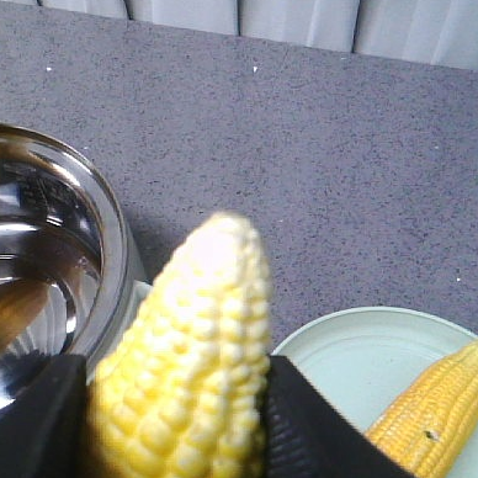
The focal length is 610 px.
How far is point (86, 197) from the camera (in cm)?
39.8
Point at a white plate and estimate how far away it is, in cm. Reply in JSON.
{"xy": [361, 354], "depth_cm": 43.8}
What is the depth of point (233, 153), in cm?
57.2
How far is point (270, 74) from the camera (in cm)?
62.8
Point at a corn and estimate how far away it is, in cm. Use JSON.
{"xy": [171, 442], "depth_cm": 9.7}
